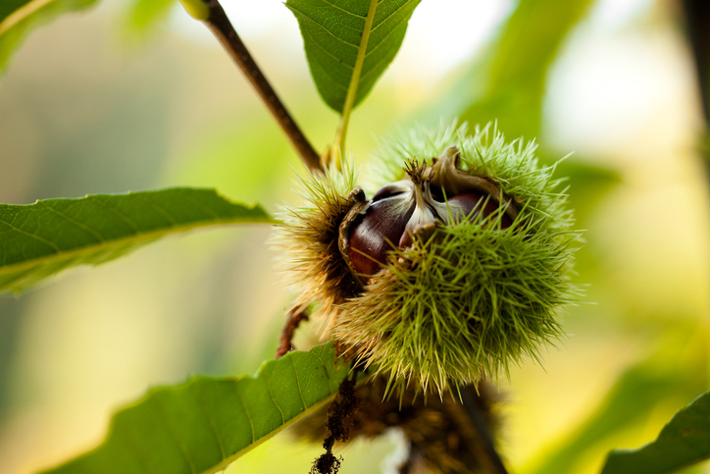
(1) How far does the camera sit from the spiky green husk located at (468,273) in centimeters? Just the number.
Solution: 13.9
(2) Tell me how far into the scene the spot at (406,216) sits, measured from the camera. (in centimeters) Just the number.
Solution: 14.8
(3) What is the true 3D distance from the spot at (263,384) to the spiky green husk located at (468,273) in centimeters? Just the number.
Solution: 4.8
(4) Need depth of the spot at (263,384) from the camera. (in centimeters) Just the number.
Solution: 13.5
